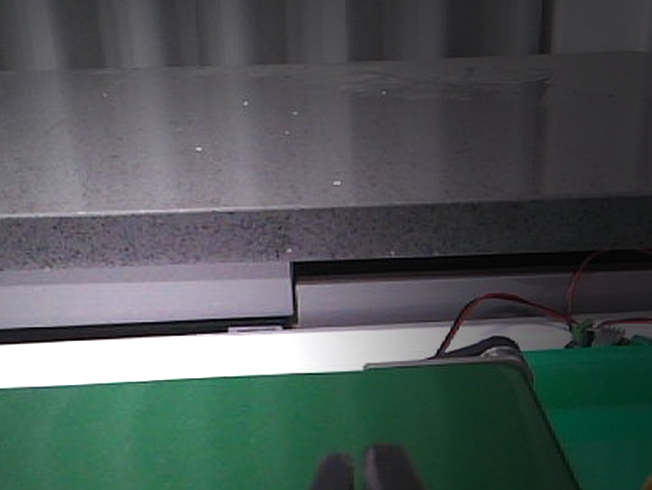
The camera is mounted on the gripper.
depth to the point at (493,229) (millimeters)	448
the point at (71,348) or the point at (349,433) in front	point at (349,433)
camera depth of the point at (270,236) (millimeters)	451
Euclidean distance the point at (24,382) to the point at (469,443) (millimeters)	269
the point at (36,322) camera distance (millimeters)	485
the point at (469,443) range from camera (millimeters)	267
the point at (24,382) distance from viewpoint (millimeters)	442
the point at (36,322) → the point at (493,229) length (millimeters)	265
